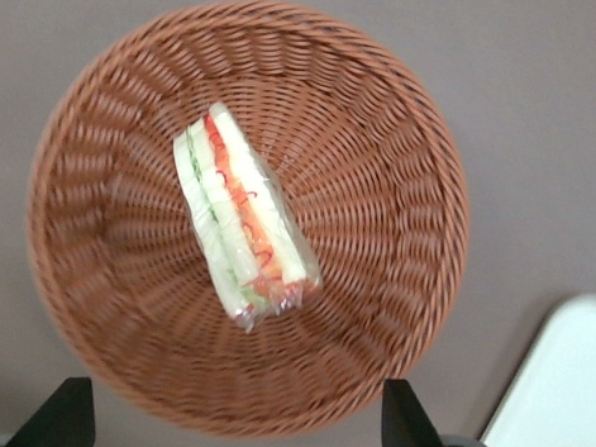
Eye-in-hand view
The round reddish-brown wicker basket at x=376, y=172 closer than 51 cm to the lens? -> Yes
how far away is the sandwich at x=243, y=217 from the camera in this shot
Answer in a sentence. -> That's 27.6 cm.
How far is the round reddish-brown wicker basket at x=376, y=172 located from pixel x=505, y=271? Tell me briefly. -> Best guess: 13.1 cm.
What depth would a depth sensor at the camera report for pixel x=303, y=79? Tell me briefly. -> 35.2 cm.
Estimate the distance that separates the sandwich at x=243, y=217 and pixel x=47, y=329. Tell me briefly. -> 21.7 cm or so.
